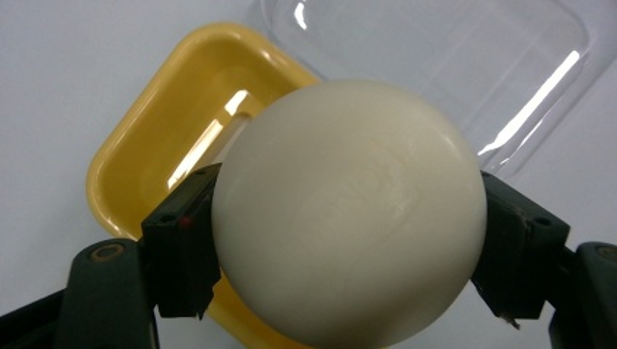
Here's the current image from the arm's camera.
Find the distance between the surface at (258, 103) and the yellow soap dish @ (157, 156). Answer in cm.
4.9 cm
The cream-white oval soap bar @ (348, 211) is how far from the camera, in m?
0.066 m
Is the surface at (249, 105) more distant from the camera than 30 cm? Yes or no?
no
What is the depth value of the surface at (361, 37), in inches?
5.8 in
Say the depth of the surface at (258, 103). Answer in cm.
14.1 cm
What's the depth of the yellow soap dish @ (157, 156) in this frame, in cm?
13.6 cm
